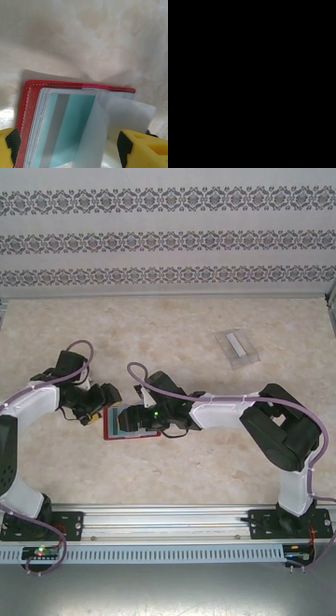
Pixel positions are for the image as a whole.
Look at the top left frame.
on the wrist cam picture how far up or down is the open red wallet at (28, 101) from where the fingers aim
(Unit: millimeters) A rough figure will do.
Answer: 13mm up
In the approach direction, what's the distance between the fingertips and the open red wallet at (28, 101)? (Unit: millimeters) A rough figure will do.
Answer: 22mm
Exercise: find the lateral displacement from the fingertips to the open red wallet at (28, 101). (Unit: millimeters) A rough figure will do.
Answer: 32mm to the left
